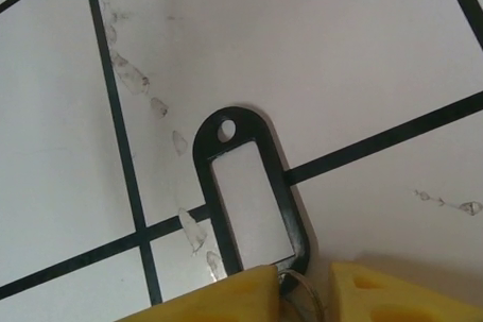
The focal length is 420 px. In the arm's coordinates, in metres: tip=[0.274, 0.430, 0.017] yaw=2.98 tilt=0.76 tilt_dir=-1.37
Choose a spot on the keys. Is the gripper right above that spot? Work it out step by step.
Keys: at (246, 190)
Going straight down, the gripper lands at: (307, 284)
Error right in the image ≈ -0.016 m
Error up in the image ≈ 0.022 m
Image right, in the arm's axes = (cos(yaw), sin(yaw)) = (cos(2.98), sin(2.98)) = (-0.987, 0.161)
Image up, in the arm's axes = (-sin(yaw), cos(yaw)) = (-0.161, -0.987)
Move = error right × image right + error up × image up = -0.016 × (-0.987, 0.161) + 0.022 × (-0.161, -0.987) = (0.012, -0.024) m
Target = tip + move = (0.274, 0.430) + (0.012, -0.024) = (0.286, 0.406) m
Distance to move = √(0.012² + (-0.024)²) = 0.027 m
Lined up (within 0.02 m)? 0.027 ≥ 0.02, so no
